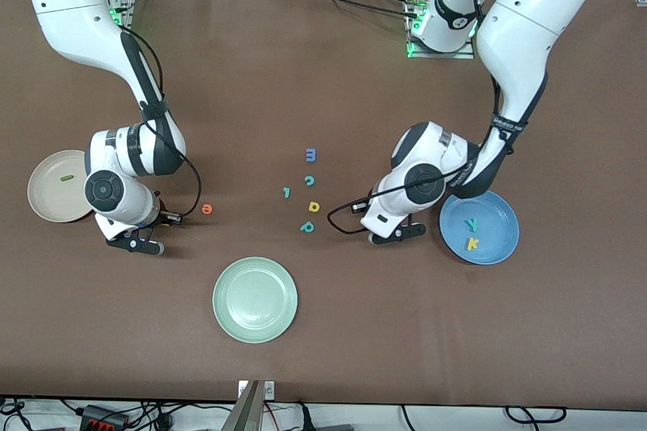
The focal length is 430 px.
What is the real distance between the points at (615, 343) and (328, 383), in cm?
67.8
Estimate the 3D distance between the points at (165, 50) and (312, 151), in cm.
53.8
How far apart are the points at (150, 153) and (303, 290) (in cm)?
50.7
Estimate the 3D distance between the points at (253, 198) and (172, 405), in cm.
52.4
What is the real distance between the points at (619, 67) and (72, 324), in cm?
165.9
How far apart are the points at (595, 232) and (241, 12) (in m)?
1.142
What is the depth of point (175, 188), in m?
1.124
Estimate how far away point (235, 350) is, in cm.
99.4
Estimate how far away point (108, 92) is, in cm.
121.8
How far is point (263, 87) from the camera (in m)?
1.221
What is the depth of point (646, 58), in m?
1.253
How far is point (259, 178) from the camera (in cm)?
113.7
